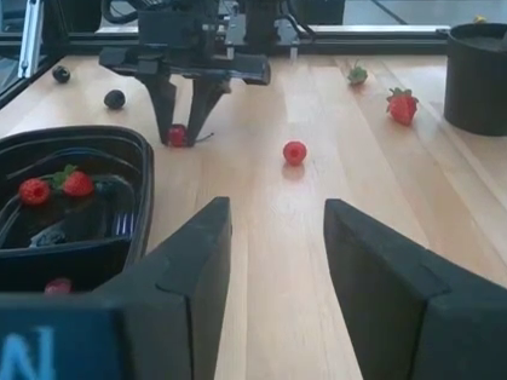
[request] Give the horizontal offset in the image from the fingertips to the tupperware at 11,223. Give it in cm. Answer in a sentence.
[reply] Centering the tool tip on the tupperware at 11,223 calls for a sideways translation of 19.6 cm left.
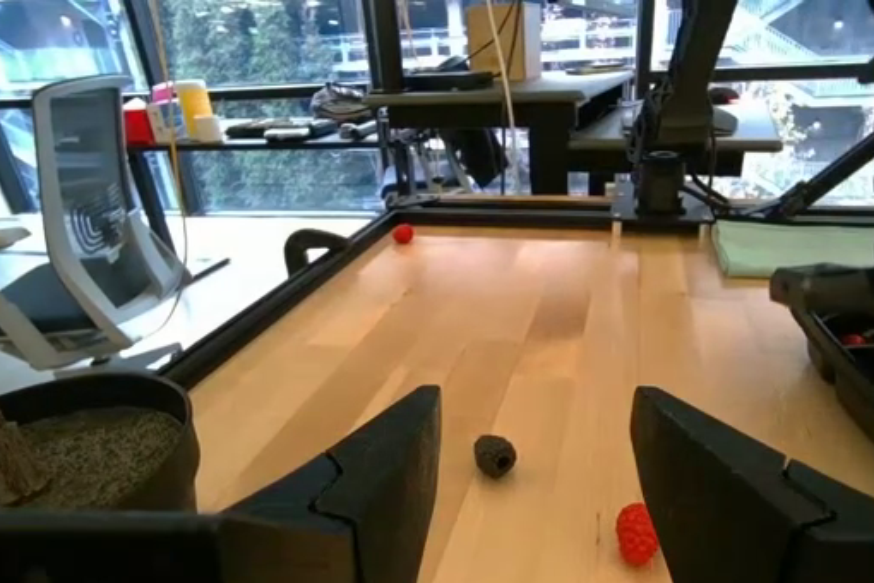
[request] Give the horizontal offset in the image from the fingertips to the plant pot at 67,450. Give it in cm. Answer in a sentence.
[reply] Centering the tool tip on the plant pot at 67,450 calls for a sideways translation of 19.7 cm left.
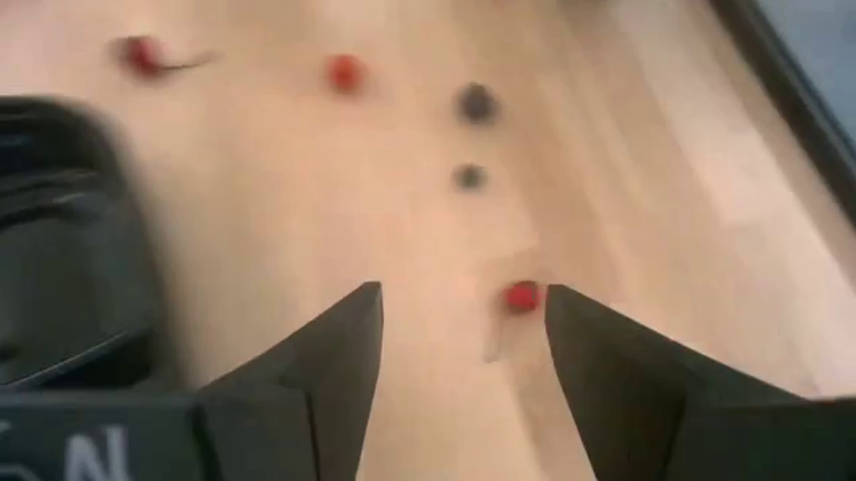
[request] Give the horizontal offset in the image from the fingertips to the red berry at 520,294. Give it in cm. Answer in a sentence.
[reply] Centering the tool tip on the red berry at 520,294 calls for a sideways translation of 4.3 cm right.
